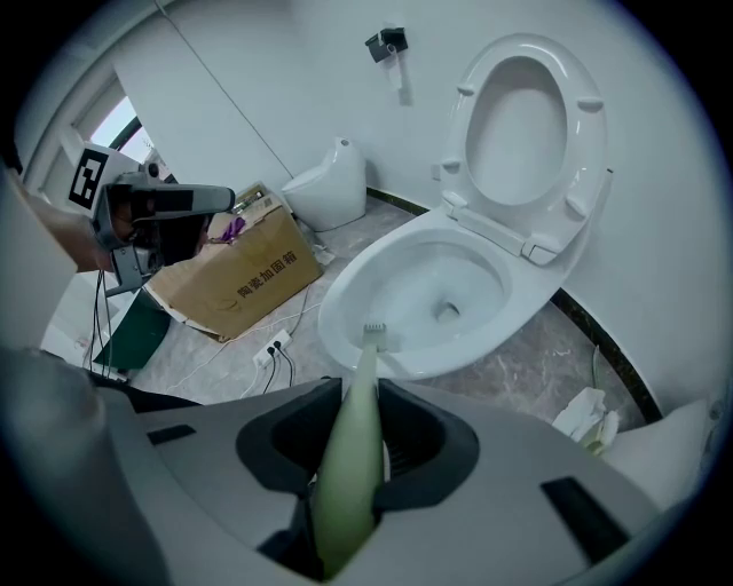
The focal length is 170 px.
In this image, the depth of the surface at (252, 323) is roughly 91.7 cm.
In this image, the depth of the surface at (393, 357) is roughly 23.5 cm.
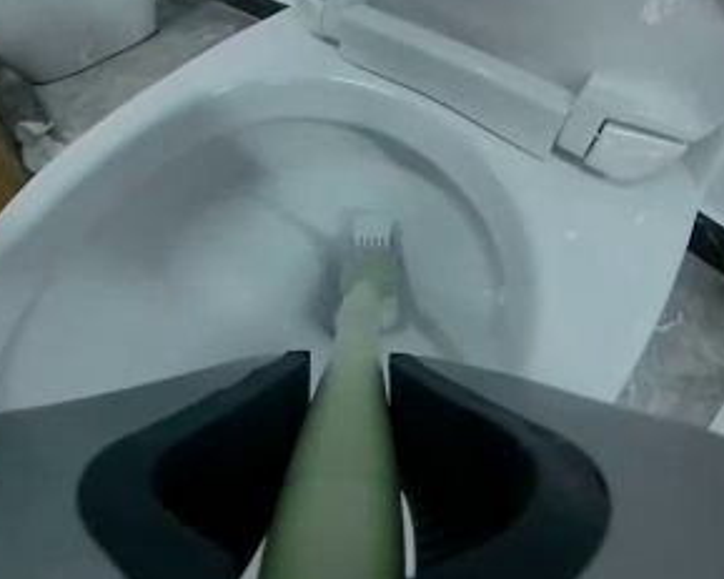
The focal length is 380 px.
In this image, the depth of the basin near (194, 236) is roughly 32.5 cm.
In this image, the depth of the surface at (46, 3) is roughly 61.8 cm.
